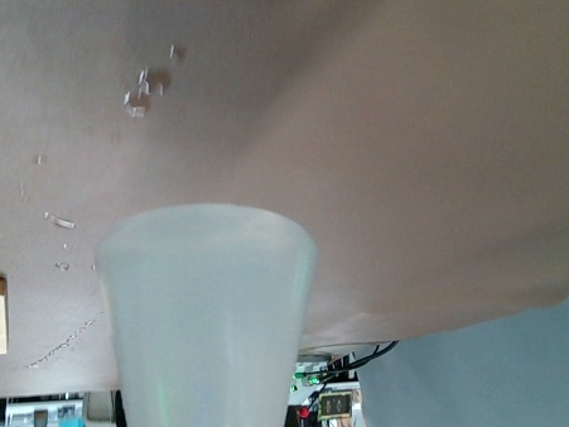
Prompt: What depth would a depth sensor at the camera report for pixel (125, 169) (millimeters)?
Response: 275 millimetres

Prompt: Give the depth of pixel (91, 365) relative to the camera. Use millimeters.
Response: 1016 millimetres

Prompt: how far away is pixel (81, 317) from the camera in this shot
Use millimeters.
Response: 598 millimetres

Prompt: Of the two, pixel (19, 10) and pixel (318, 108), which is closest to the camera?
Response: Pixel (19, 10)

Prompt: Can you tell how far pixel (14, 134) is from the camera (millimeters)?
Response: 232 millimetres

Prompt: depth of pixel (182, 149)
Use millimeters.
Response: 265 millimetres

